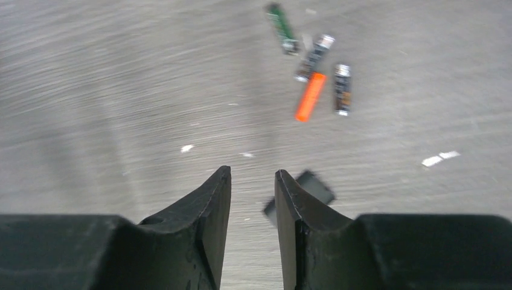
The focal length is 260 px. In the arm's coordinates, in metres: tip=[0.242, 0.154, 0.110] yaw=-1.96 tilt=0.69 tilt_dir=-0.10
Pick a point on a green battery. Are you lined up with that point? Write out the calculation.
Green battery: pixel (274, 16)
Spot straight below the gripper: (279, 140)
Gap right in the image: about -0.006 m
Gap up in the image: about 0.107 m
Image right, in the arm's axes = (cos(yaw), sin(yaw)) = (cos(-1.96), sin(-1.96)) = (-0.379, -0.925)
Image up, in the arm's axes = (-sin(yaw), cos(yaw)) = (0.925, -0.379)
Move = gap right * image right + gap up * image up = -0.006 * (-0.379, -0.925) + 0.107 * (0.925, -0.379) = (0.101, -0.035) m
New position = tip + move = (0.242, 0.154) + (0.101, -0.035) = (0.343, 0.119) m
Length of the move = sqrt(0.101^2 + (-0.035)^2) = 0.107 m
Lined up (within 0.02 m)? 0.107 >= 0.02, so no
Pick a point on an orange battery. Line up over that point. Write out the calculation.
Orange battery: pixel (317, 81)
Spot straight below the gripper: (279, 140)
Gap right in the image: about 0.032 m
Gap up in the image: about 0.054 m
Image right, in the arm's axes = (cos(yaw), sin(yaw)) = (cos(-1.96), sin(-1.96)) = (-0.379, -0.925)
Image up, in the arm's axes = (-sin(yaw), cos(yaw)) = (0.925, -0.379)
Move = gap right * image right + gap up * image up = 0.032 * (-0.379, -0.925) + 0.054 * (0.925, -0.379) = (0.038, -0.050) m
New position = tip + move = (0.242, 0.154) + (0.038, -0.050) = (0.280, 0.104) m
Length of the move = sqrt(0.038^2 + (-0.050)^2) = 0.063 m
Lined up already (within 0.02 m)? 0.063 >= 0.02, so no
